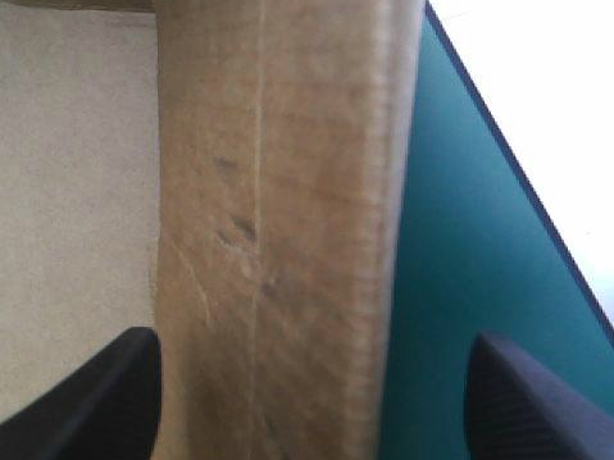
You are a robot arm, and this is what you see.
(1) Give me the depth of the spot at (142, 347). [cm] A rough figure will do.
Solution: 11 centimetres or so.
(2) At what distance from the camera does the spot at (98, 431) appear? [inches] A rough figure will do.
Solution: Estimated at 4 inches.
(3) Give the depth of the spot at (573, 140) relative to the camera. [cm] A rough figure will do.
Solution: Somewhere near 24 centimetres.
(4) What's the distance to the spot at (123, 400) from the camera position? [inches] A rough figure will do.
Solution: About 4 inches from the camera.
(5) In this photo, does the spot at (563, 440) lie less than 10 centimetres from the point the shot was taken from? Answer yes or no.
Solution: yes
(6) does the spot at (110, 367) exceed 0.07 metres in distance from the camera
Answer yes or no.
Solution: yes
